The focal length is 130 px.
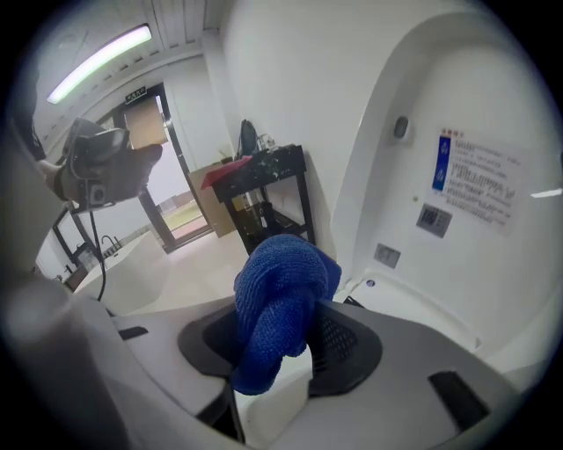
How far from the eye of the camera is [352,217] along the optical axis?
0.26 m

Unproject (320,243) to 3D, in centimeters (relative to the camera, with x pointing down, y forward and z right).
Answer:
(15.1, 105.1, 30.4)

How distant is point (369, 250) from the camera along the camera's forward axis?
0.866 feet

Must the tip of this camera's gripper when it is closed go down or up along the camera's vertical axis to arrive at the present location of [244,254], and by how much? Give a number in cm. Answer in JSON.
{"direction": "down", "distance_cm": 26.9}

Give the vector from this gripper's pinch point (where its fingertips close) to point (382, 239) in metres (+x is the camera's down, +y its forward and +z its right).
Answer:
(-0.024, 0.128, 0.210)

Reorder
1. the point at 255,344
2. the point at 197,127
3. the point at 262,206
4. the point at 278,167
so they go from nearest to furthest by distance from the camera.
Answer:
1. the point at 255,344
2. the point at 278,167
3. the point at 262,206
4. the point at 197,127

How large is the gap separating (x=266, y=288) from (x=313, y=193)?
2.715 ft

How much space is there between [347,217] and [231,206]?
0.55 meters

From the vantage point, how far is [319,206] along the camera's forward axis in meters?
0.84

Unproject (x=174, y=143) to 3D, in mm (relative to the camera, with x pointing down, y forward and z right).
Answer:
(-1076, 1290, -1426)

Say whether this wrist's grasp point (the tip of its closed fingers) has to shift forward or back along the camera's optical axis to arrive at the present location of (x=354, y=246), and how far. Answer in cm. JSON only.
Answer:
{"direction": "forward", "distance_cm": 17.6}

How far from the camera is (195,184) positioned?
1469 millimetres

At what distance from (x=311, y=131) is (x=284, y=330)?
76.5cm

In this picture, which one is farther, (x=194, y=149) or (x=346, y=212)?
(x=194, y=149)

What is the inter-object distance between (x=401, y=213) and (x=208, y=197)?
1.86 meters

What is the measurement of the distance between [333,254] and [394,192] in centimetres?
82.5

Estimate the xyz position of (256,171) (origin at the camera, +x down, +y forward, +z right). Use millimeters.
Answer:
(-266, 624, -133)

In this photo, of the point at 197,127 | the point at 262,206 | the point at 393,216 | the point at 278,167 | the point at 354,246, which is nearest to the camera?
the point at 393,216

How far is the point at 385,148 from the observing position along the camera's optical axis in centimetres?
18.0

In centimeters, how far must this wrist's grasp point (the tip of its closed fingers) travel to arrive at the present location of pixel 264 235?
89.2

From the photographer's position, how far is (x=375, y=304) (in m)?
0.24

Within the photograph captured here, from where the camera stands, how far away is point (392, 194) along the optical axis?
19.9cm

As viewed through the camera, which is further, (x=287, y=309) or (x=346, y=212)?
(x=346, y=212)

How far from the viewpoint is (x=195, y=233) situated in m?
1.85

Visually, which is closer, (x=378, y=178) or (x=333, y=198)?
(x=378, y=178)

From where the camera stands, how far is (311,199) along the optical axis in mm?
887

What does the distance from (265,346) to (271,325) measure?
14 mm
